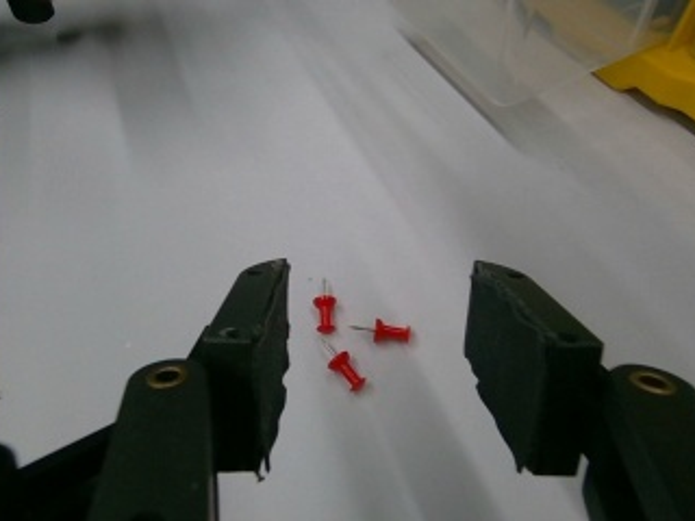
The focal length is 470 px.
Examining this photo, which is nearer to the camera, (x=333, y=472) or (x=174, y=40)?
(x=333, y=472)

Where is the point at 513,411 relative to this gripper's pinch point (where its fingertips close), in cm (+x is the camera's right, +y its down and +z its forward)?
(2.3, 1.9, -3.1)

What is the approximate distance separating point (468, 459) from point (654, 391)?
9.9 centimetres

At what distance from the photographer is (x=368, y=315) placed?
185mm

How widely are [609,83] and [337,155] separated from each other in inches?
5.61

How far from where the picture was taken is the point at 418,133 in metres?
0.24

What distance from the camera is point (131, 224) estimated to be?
22.4 cm

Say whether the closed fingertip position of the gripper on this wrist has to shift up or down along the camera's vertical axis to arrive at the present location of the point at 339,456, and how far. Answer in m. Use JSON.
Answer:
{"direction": "down", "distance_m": 0.059}

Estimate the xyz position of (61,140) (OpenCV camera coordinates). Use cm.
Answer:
(-16.5, -7.0, 26.6)

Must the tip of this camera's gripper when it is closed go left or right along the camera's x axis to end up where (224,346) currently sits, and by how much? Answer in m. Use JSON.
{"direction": "left", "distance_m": 0.024}

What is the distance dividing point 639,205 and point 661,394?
16.3 cm

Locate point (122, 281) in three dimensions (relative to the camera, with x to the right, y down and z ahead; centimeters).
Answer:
(-10.0, 0.9, 20.6)

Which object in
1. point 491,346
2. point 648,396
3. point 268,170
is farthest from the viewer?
point 268,170

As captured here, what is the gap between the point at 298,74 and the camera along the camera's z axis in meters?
0.28

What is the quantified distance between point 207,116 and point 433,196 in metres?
0.14

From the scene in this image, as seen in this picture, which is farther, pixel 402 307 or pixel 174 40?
pixel 174 40

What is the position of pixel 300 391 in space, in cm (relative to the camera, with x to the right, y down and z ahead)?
(-1.7, 4.8, 17.1)

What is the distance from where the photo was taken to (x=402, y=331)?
0.575 feet

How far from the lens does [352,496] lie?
0.15 metres

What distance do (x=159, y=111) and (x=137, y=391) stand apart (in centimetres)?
24.5

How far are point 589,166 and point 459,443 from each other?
139 mm

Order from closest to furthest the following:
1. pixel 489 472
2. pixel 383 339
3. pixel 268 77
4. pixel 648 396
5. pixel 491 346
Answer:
1. pixel 648 396
2. pixel 491 346
3. pixel 489 472
4. pixel 383 339
5. pixel 268 77

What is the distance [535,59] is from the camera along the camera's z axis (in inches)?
7.69

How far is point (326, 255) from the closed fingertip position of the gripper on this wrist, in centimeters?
9.2

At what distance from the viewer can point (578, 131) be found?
0.23 meters

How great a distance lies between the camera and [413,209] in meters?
0.21

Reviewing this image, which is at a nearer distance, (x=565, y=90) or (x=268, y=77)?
(x=565, y=90)
